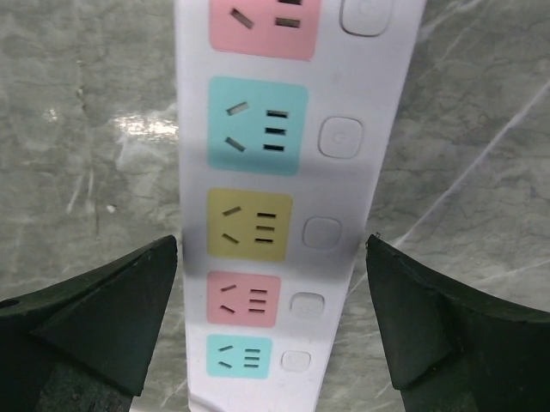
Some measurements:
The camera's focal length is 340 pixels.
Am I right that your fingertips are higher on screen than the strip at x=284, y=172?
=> No.
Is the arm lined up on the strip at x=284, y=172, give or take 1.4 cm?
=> No.
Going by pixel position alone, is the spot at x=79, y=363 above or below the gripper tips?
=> Below.
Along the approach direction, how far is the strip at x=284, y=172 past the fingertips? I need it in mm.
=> Approx. 11 mm.
